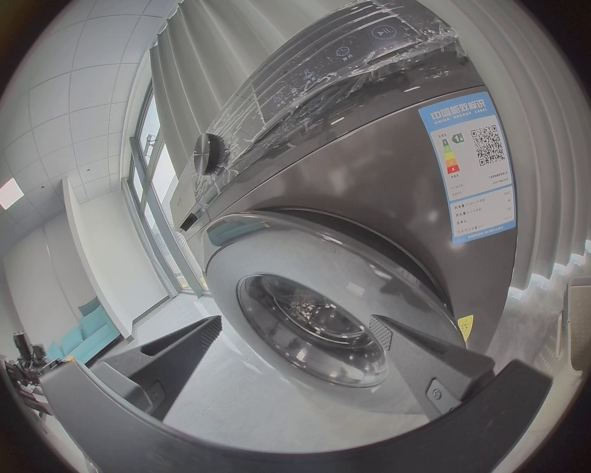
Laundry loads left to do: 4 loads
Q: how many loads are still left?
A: 4 loads
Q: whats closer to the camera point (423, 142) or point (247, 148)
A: Point (423, 142) is in front.
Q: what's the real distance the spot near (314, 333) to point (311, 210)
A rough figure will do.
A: Around 376 mm, point to point.
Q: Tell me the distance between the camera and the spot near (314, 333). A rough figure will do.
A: 392 mm.
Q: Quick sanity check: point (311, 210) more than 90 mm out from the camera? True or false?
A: True
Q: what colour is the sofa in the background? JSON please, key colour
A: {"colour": "teal"}
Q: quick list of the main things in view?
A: washing machine, gripper jaws, curtains, window, sofa, energy label
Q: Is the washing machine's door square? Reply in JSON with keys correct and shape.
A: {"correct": false, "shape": "round"}
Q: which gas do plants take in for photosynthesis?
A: carbon dioxide
